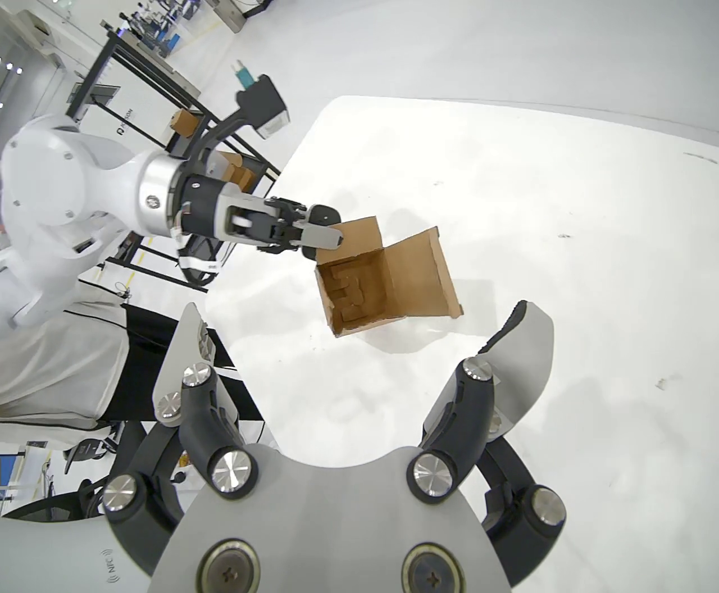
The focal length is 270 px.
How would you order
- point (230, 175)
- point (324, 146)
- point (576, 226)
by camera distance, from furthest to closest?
point (230, 175) > point (324, 146) > point (576, 226)

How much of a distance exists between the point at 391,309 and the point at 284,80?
3.006 metres

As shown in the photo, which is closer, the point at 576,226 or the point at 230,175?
the point at 576,226

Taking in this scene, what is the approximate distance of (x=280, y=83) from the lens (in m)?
2.535

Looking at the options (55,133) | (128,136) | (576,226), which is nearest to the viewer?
(55,133)

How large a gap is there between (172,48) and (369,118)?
5297 mm

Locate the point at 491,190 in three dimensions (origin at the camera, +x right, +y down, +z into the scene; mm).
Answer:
(195, -125, 345)

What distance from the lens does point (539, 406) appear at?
25.0cm

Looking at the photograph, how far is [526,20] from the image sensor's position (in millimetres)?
1197

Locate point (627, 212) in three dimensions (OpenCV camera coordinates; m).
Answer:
(0.294, -0.074, 0.251)

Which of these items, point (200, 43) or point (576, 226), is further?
point (200, 43)

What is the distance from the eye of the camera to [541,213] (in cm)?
30.1

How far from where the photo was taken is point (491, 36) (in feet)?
4.230

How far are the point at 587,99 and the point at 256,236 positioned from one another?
55.81 inches

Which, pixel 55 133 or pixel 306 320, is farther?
pixel 306 320

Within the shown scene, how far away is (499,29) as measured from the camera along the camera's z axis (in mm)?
1276

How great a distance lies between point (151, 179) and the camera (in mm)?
221

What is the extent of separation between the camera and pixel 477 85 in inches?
49.73

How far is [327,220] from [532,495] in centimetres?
27.1

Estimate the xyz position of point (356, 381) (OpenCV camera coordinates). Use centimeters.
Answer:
(1.7, 13.4, 37.4)

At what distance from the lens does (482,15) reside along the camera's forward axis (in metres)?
1.365

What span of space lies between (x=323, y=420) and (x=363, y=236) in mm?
269

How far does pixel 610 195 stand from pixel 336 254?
30.3 cm
